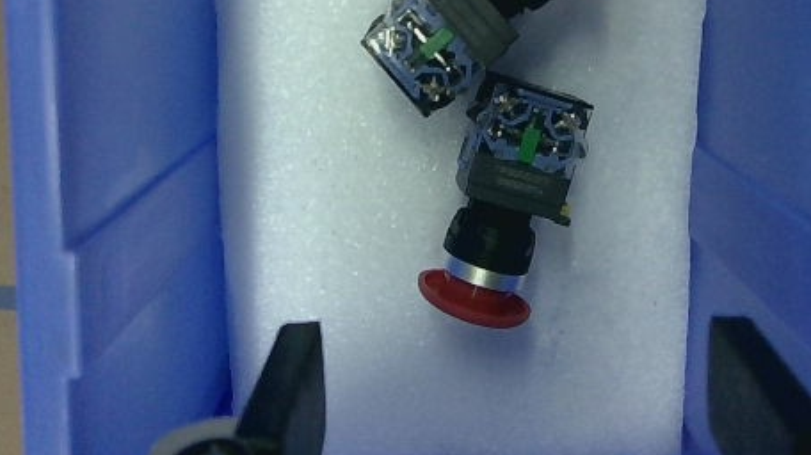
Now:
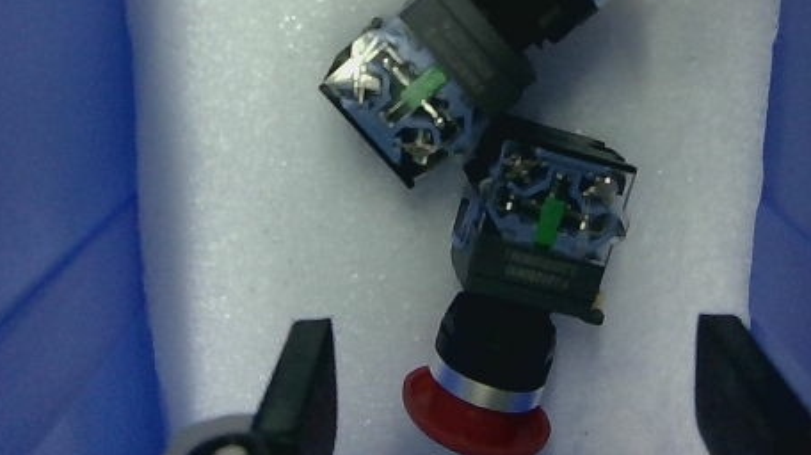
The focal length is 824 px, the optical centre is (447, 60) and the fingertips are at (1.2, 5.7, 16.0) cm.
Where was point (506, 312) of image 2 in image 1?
[497, 214]
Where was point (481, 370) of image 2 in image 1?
[479, 258]
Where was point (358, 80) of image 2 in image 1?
[388, 38]
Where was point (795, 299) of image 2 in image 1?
[727, 219]
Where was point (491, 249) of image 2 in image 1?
[485, 164]
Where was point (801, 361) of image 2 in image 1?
[732, 267]
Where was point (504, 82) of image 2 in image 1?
[494, 39]
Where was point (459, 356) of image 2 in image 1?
[463, 249]
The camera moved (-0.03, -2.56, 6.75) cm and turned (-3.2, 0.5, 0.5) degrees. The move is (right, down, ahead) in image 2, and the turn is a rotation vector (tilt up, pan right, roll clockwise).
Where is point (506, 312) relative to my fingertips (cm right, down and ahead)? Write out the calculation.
Same point in image 1: (497, 214)
Lens distortion: small
Without the rotation = (497, 214) rotated by (3.2, -0.5, -0.5) degrees = (491, 166)
Parallax in y = 166 - 312 = -146 px
Pixels from centre = 166 - 60 = 106 px
Depth = (focal length * move down - pixels from centre * move ahead) / parallax = (824 * (-2.56) - 106 * 6.75) / (-146) = (-2109.44 - 715.5) / (-146) = -2824.94 / (-146) = 19.3 cm
Right of the camera = (x - centre x) * depth / focal length = (506 - 447) * 19.3 / 824 = 1.4 cm
Down from the camera = (y - centre y) * depth / focal length = (312 - 60) * 19.3 / 824 = 5.9 cm
Offset = (right, down, depth) - fingertips = (1.4, 5.9, 19.3) - (1.2, 5.7, 16.0) = (0.2, 0.2, 3.3) cm
Between the fingers? no
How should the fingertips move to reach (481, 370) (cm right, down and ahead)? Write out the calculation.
Same point in image 1: (479, 258)
Lens distortion: small
Without the rotation = (479, 258) rotated by (3.2, -0.5, -0.5) degrees = (473, 210)
Parallax in y = 210 - 370 = -160 px
Pixels from centre = 210 - 60 = 150 px
Depth = (focal length * move down - pixels from centre * move ahead) / parallax = (824 * (-2.56) - 150 * 6.75) / (-160) = (-2109.44 - 1012.5) / (-160) = -3121.94 / (-160) = 19.5 cm
Right of the camera = (x - centre x) * depth / focal length = (481 - 447) * 19.5 / 824 = 0.8 cm
Down from the camera = (y - centre y) * depth / focal length = (370 - 60) * 19.5 / 824 = 7.3 cm
Offset = (right, down, depth) - fingertips = (0.8, 7.3, 19.5) - (1.2, 5.7, 16.0) = (-0.4, 1.6, 3.5) cm
Between the fingers? no
